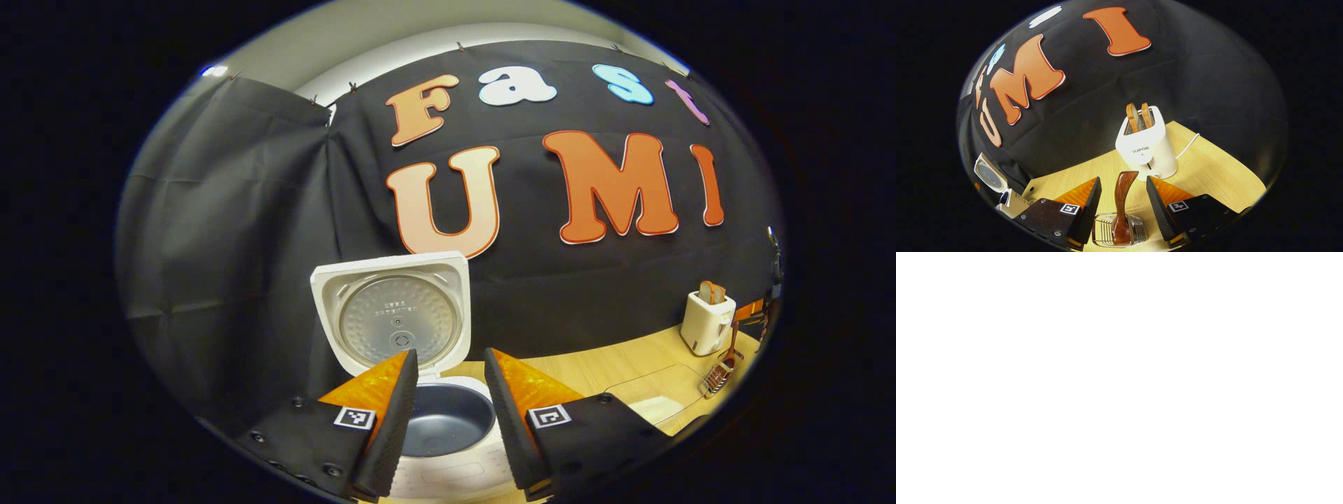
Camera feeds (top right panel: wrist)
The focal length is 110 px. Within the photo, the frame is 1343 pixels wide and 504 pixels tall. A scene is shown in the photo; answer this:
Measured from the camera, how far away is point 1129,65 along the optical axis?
1.016 feet

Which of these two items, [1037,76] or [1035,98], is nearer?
[1037,76]

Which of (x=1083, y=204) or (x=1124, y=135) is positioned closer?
(x=1083, y=204)

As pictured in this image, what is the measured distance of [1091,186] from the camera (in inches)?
4.31

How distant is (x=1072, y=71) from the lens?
0.288 meters

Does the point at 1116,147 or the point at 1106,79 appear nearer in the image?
the point at 1116,147

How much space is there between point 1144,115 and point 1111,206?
0.300 meters

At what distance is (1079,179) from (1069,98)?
378 millimetres

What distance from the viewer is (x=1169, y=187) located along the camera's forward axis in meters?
0.098

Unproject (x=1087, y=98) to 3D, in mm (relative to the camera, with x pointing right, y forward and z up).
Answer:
(-111, 352, 114)

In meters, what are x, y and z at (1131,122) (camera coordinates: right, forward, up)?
(0.027, 0.282, 0.020)

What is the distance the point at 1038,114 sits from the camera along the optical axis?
0.338 m

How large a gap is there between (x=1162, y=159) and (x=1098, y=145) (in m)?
0.318

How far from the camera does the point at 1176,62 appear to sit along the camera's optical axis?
31.6 cm

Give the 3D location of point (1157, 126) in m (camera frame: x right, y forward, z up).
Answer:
(0.078, 0.228, 0.006)

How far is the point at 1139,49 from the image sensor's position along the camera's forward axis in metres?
0.277

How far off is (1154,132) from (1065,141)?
374 millimetres

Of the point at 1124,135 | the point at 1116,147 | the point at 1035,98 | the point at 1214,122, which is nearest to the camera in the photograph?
the point at 1116,147

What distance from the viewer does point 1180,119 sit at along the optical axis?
0.465 meters

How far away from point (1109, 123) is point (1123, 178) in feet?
1.012

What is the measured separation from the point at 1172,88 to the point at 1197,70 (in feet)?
0.469

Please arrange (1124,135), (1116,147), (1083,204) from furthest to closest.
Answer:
(1124,135) → (1116,147) → (1083,204)

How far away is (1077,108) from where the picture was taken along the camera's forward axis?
0.363 metres
